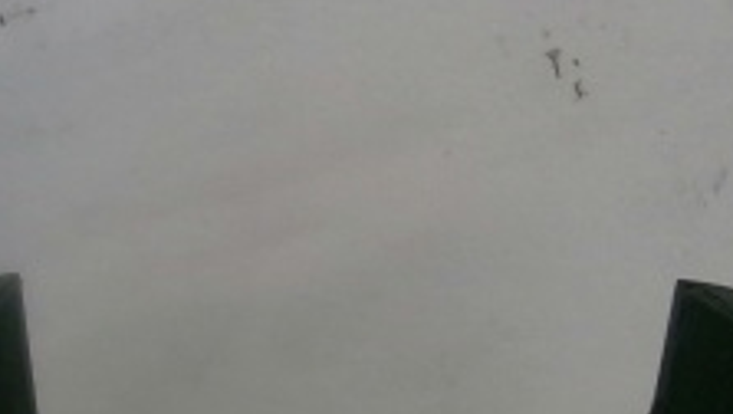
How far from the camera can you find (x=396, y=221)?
0.20 meters

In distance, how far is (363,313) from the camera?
19.6cm

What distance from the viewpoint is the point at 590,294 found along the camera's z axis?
20.4 cm

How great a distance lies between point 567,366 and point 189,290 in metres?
0.11

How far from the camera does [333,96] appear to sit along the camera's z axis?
191 mm

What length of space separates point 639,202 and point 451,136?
0.178 feet

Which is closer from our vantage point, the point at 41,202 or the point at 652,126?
the point at 41,202

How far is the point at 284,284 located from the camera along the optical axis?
193mm

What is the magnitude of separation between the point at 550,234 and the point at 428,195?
0.04 m

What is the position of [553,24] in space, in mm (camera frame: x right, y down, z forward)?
(47, -47, 197)

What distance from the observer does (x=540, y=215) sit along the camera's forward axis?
201mm

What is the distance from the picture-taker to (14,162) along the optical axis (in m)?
0.18

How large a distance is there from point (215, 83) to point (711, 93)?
0.430ft

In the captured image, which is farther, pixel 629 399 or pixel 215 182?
pixel 629 399

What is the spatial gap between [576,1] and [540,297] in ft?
0.26

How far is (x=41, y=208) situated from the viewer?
0.18m

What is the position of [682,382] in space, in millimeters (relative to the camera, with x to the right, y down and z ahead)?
(38, 22, 92)

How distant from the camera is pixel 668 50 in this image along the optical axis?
0.661ft

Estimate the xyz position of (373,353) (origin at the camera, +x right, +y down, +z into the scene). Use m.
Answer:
(0.001, 0.041, 0.198)

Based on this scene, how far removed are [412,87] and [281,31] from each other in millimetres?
37
